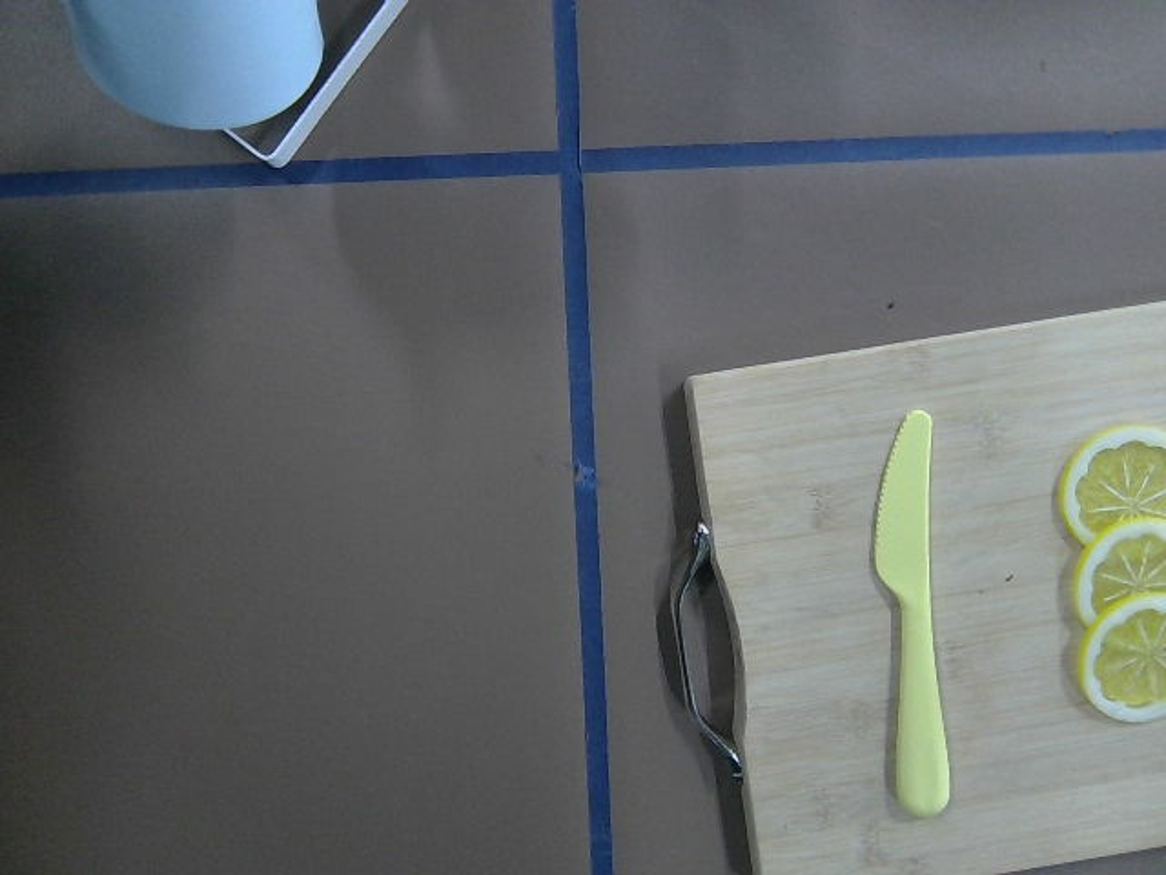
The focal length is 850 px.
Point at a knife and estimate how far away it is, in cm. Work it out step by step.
Pixel: (919, 684)
Endpoints: (899, 426), (919, 816)
Size in the image = √((919 - 899)² + (816 - 426)²) = 391 px
Actual size ≈ 17.1 cm
Depth = focal length × actual size / size in the image = 850 × 17.1 / 391 = 37.2 cm
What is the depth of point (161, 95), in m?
0.254
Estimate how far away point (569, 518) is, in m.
0.373
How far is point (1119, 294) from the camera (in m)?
0.373
